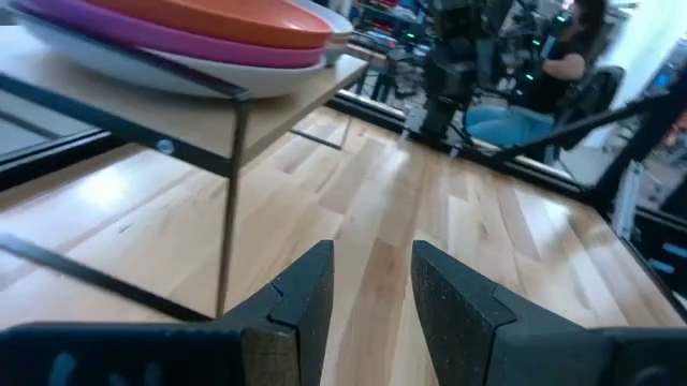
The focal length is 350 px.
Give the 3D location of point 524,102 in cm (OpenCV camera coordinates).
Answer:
(114.6, -60.2, 221.8)

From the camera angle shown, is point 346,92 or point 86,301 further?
point 346,92

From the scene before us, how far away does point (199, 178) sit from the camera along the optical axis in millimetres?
396

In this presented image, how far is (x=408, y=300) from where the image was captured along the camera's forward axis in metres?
0.33

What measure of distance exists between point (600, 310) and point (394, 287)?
0.865 ft

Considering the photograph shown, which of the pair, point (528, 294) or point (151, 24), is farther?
point (528, 294)

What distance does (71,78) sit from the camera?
0.18 meters

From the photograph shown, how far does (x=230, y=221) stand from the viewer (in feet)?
0.65

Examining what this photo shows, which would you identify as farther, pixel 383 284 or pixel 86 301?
pixel 383 284

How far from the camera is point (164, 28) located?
160mm

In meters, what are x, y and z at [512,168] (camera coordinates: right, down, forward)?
(0.351, -0.057, 0.730)

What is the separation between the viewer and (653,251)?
764mm

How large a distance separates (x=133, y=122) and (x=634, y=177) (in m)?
0.83

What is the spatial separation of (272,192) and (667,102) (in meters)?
0.72

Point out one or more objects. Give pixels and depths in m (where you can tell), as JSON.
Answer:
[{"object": "purple plate", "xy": [161, 34], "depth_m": 0.161}, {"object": "round terracotta plate", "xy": [237, 16]}]

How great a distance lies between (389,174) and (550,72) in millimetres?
2050

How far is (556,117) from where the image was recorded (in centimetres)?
221.1

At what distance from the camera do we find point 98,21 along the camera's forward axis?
0.15m
